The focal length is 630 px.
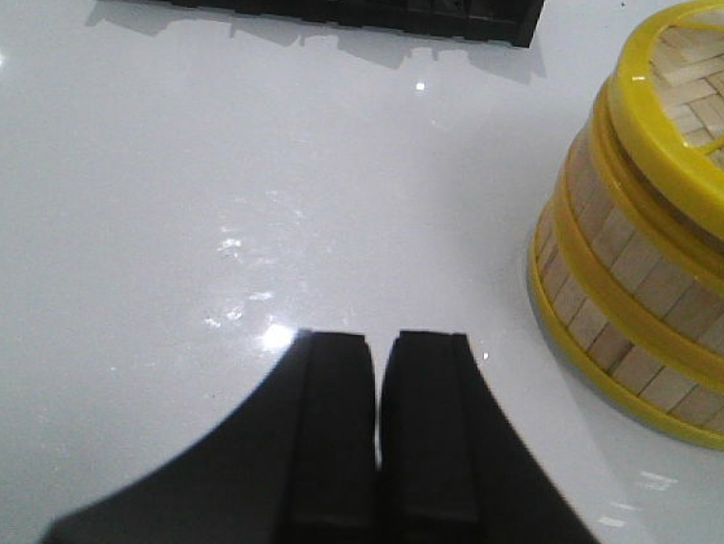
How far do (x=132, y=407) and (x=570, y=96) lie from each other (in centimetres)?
43.4

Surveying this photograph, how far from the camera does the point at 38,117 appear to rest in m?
0.48

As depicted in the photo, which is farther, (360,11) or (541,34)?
(541,34)

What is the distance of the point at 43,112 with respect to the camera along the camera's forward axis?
481 millimetres

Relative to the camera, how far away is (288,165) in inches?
18.60

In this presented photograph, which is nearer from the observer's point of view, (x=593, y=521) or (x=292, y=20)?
(x=593, y=521)

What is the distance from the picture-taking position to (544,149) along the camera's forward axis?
1.675ft

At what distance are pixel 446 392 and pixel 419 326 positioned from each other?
305 mm

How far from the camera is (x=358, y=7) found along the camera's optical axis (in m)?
0.57

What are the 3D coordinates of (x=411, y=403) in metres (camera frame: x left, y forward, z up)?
(-0.007, 0.093, -0.019)

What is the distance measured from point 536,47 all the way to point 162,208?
1.257 feet

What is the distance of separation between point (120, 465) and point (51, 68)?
1.116 feet

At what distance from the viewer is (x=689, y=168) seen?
0.911ft

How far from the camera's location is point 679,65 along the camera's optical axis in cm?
33.8

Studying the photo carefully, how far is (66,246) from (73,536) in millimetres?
383

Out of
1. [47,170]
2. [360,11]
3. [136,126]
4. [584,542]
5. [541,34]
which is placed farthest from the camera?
[541,34]

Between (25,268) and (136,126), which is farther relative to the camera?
(136,126)

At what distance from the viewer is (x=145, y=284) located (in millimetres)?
399

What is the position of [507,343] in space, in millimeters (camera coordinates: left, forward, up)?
(-91, 397, -44)

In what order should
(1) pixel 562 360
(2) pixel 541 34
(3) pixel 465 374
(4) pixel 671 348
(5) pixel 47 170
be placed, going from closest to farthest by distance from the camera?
(3) pixel 465 374
(4) pixel 671 348
(1) pixel 562 360
(5) pixel 47 170
(2) pixel 541 34

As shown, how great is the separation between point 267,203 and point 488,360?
0.18m

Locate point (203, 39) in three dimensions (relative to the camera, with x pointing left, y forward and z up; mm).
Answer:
(139, 553, 203)

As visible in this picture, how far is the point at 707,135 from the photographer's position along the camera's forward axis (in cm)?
30.0
